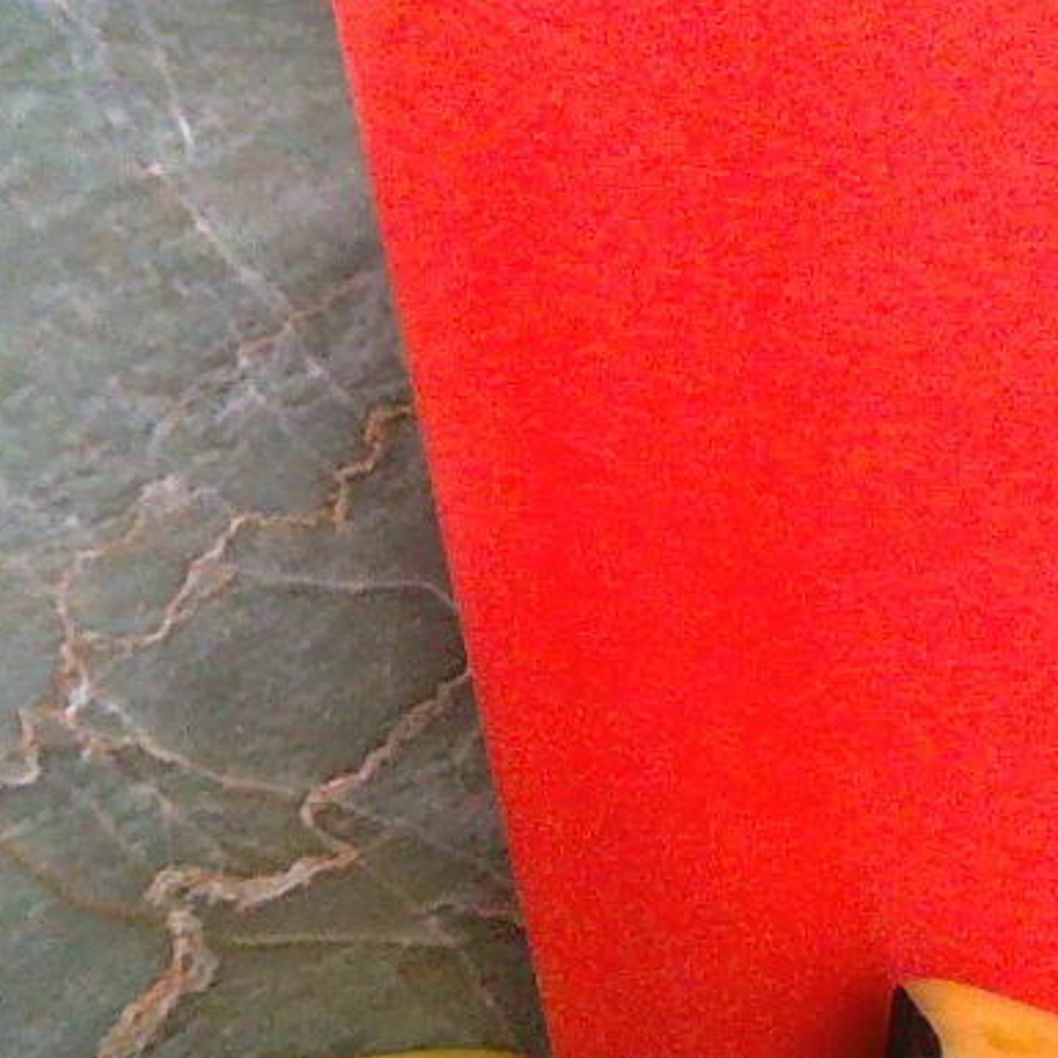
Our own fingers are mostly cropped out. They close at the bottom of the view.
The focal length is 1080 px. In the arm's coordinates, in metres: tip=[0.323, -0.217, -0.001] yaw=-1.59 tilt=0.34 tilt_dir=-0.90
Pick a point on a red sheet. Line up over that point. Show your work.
Red sheet: pixel (968, 391)
Where the gripper would land: (685, 1040)
Offset right in the picture ≈ 0.021 m
Offset up in the picture ≈ 0.054 m
Picture right, in the arm's axes = (cos(yaw), sin(yaw)) = (cos(-1.59), sin(-1.59)) = (-0.019, -1.000)
Picture up, in the arm's axes = (-sin(yaw), cos(yaw)) = (1.000, -0.019)
Move = offset right × picture right + offset up × picture up = 0.021 × (-0.019, -1.000) + 0.054 × (1.000, -0.019) = (0.054, -0.022) m
New position = tip + move = (0.323, -0.217) + (0.054, -0.022) = (0.377, -0.239) m
Length of the move = √(0.054² + (-0.022)²) = 0.058 m
Lined up before moving (within 0.02 m)? 0.058 ≥ 0.02, so no
